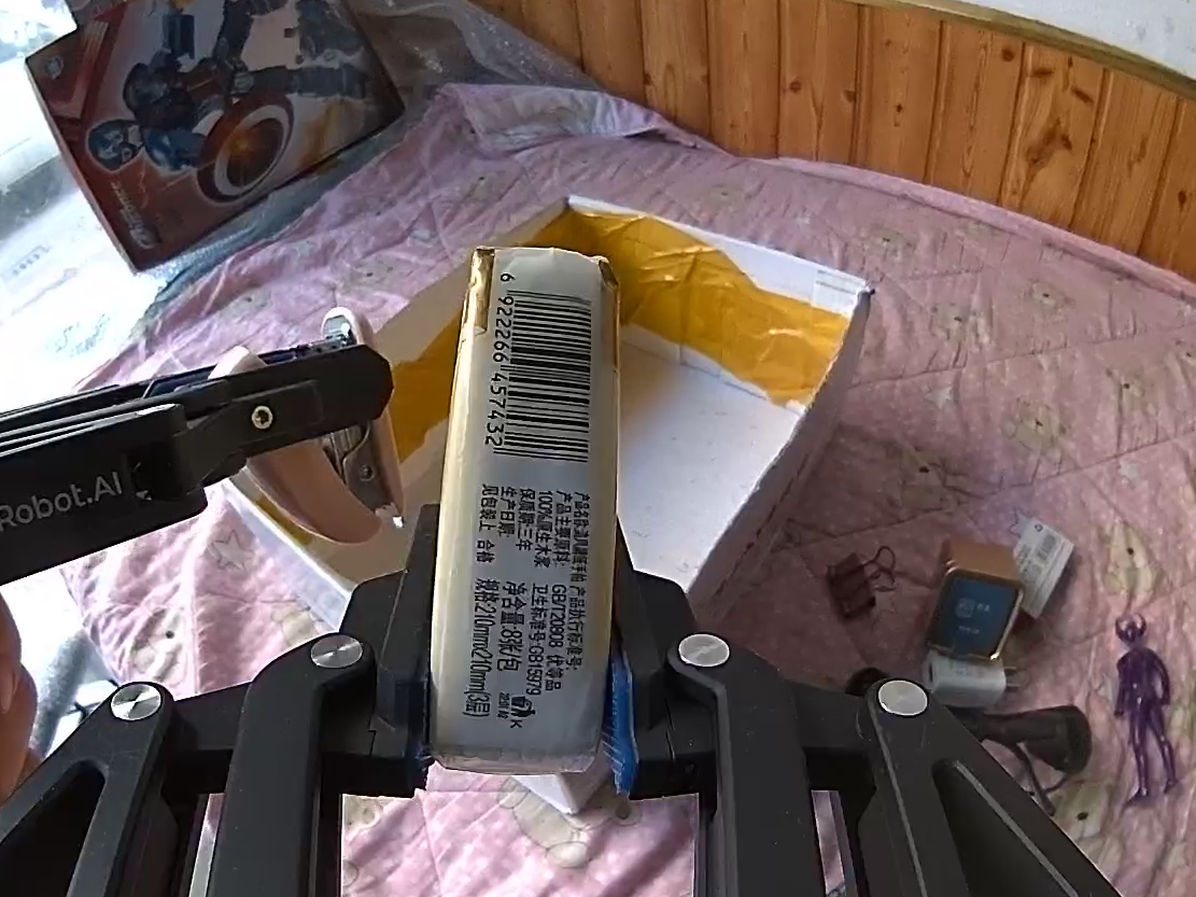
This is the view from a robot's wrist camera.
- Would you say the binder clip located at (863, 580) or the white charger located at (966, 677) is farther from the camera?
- The binder clip.
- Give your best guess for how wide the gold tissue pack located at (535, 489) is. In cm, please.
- About 2.5 cm.
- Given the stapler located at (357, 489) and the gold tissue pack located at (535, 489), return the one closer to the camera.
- The gold tissue pack.
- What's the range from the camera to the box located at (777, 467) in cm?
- About 26.1 cm.
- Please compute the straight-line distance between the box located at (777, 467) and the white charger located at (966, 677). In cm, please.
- About 16.7 cm.
